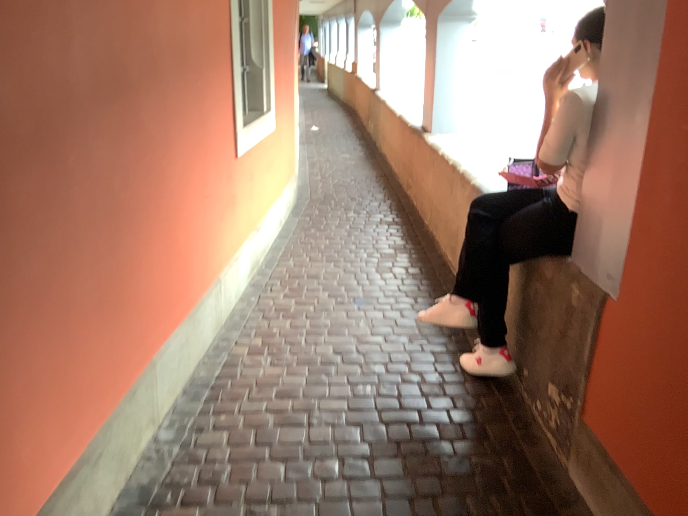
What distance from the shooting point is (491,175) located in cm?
419

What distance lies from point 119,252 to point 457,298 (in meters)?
1.24

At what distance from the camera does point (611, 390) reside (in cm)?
188

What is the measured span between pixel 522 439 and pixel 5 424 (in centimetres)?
168

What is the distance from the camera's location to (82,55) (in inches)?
65.9

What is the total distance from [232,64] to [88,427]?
2086 mm

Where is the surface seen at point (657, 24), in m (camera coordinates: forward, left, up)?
(1.66, -0.80, 0.59)

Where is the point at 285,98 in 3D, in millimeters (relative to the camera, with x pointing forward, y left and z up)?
(4804, 433, 1177)

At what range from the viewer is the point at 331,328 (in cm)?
319

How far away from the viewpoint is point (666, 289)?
162cm

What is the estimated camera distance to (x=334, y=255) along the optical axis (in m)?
4.25

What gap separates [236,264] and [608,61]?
2.09 m

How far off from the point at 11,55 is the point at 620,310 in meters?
1.65

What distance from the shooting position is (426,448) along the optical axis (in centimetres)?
226

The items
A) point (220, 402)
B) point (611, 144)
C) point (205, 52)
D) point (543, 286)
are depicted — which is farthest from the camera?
point (205, 52)

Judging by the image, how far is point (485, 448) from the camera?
227cm

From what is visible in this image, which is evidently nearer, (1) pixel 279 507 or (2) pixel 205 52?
(1) pixel 279 507

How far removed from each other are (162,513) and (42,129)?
116cm

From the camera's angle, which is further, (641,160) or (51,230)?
(641,160)

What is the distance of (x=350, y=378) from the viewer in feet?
8.96

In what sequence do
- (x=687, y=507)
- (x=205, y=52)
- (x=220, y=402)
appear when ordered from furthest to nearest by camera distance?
(x=205, y=52) > (x=220, y=402) > (x=687, y=507)

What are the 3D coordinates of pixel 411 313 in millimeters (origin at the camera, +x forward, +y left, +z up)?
(3361, -348, -288)
